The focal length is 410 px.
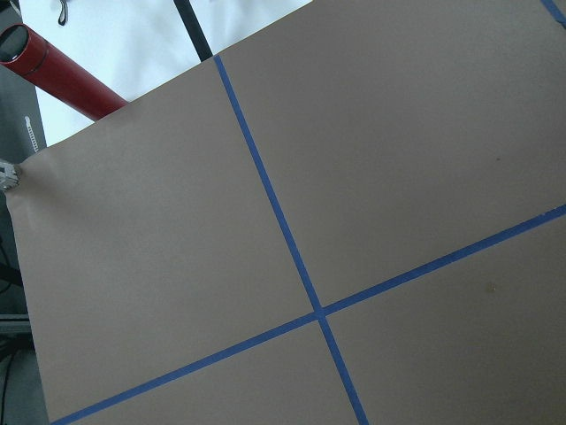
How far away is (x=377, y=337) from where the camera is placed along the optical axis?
1.516 feet

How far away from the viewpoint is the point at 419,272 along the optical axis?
18.29 inches

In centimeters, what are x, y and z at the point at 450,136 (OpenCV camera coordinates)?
(19.8, -9.2, 48.7)

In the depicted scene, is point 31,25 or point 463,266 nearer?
point 463,266

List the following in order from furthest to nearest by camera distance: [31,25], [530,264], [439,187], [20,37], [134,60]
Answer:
[31,25], [134,60], [20,37], [439,187], [530,264]

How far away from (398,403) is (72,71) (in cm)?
62.2

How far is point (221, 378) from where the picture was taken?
500 mm

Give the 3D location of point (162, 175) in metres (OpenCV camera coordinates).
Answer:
(-0.172, -0.055, 0.582)

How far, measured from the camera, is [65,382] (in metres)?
0.55

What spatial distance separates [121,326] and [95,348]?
0.158 feet

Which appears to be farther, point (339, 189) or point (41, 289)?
point (41, 289)

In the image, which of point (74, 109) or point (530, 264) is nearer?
point (530, 264)

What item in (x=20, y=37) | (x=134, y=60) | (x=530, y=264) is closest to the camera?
(x=530, y=264)

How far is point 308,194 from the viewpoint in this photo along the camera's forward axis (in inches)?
20.44

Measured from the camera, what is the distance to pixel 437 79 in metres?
0.51

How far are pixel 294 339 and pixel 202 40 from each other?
1.568 ft

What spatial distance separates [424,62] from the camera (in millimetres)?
515

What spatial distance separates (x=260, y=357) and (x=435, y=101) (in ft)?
1.23

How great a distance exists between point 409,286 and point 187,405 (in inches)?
12.01

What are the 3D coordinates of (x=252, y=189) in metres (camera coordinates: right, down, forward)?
(-0.041, -0.034, 0.541)

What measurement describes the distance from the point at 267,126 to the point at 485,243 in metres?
0.30

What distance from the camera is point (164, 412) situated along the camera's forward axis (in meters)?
0.51

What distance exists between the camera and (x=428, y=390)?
1.436 ft
